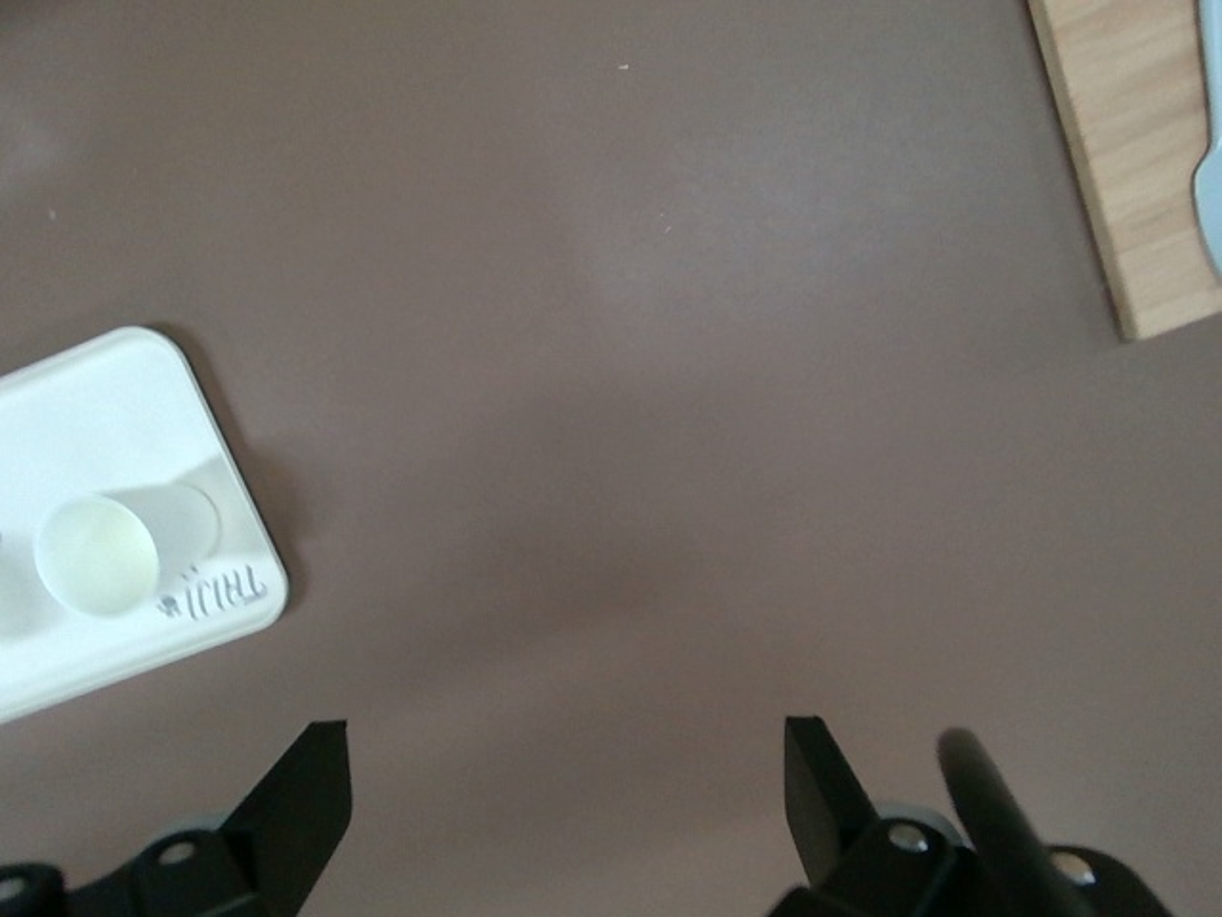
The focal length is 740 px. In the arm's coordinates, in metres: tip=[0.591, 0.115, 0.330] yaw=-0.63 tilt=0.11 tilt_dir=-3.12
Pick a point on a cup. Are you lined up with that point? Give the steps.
Cup: pixel (107, 549)
Going straight down, the gripper lands at: (636, 461)
Offset right in the image ≈ -0.320 m
Offset up in the image ≈ -0.041 m
Image right, in the arm's axes = (cos(yaw), sin(yaw)) = (cos(-0.63), sin(-0.63)) = (0.808, -0.589)
Image up, in the arm's axes = (-sin(yaw), cos(yaw)) = (0.589, 0.808)
Move = offset right · image right + offset up · image up = -0.320 · (0.808, -0.589) + (-0.041) · (0.589, 0.808) = (-0.283, 0.155) m
New position = tip + move = (0.591, 0.115) + (-0.283, 0.155) = (0.308, 0.270) m
Length of the move = √((-0.283)² + 0.155²) = 0.323 m
Lined up (within 0.02 m)? 0.323 ≥ 0.02, so no
